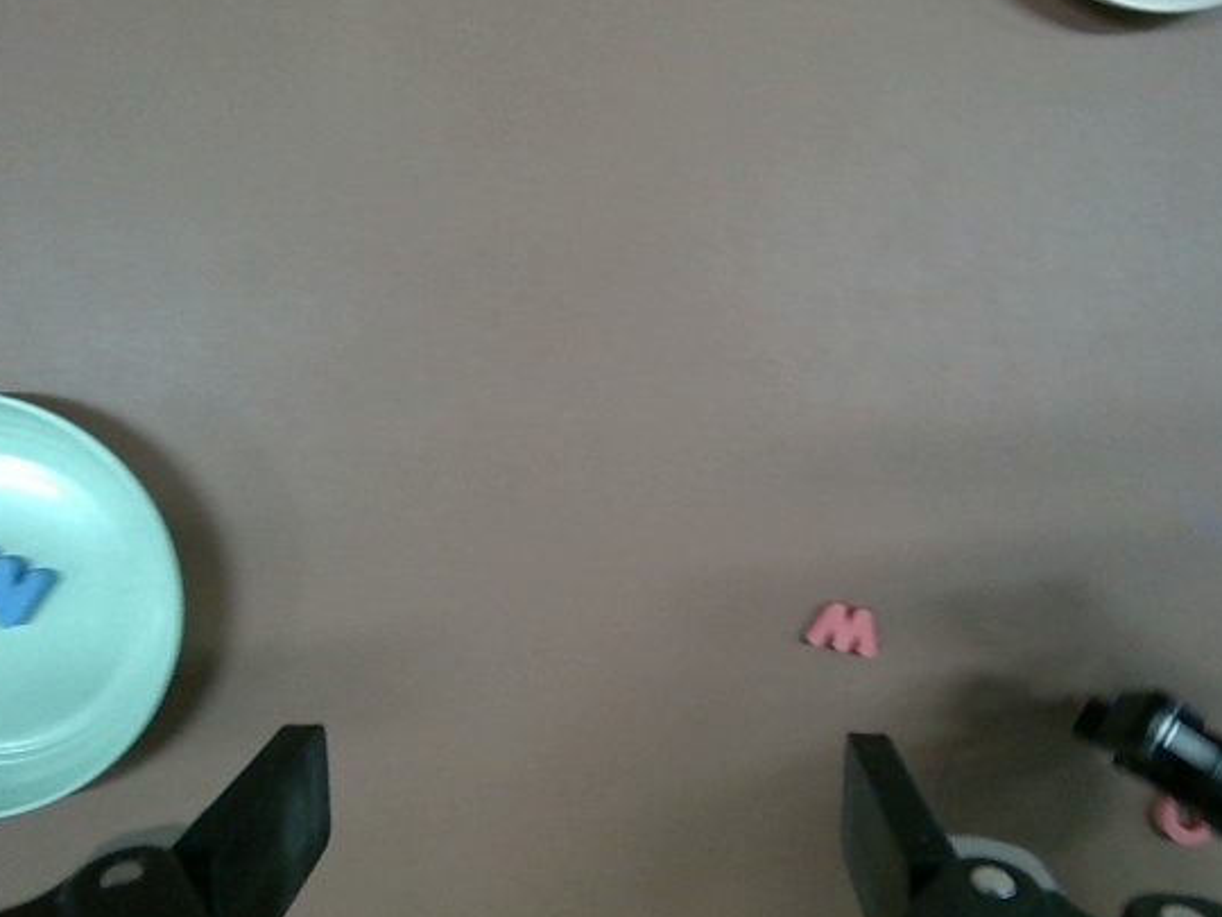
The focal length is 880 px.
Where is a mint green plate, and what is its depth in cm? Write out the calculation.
Pixel: (64, 689)
Edge pixels: (47, 413), (47, 802)
Size in the image = 802 - 413 = 389 px
Real size ≈ 18.0 cm
Distance from the camera = focal length × real size / size in the image = 880 × 18.0 / 389 = 40.7 cm
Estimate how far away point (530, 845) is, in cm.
45.0
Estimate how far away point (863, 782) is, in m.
0.13
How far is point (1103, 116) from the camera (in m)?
0.45
